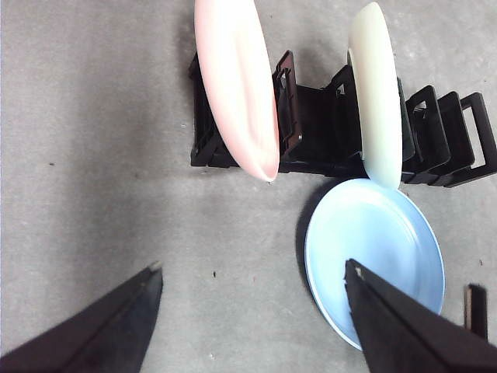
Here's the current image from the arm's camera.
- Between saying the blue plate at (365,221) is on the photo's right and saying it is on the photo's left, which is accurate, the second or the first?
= the first
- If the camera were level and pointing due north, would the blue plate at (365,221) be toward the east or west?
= east
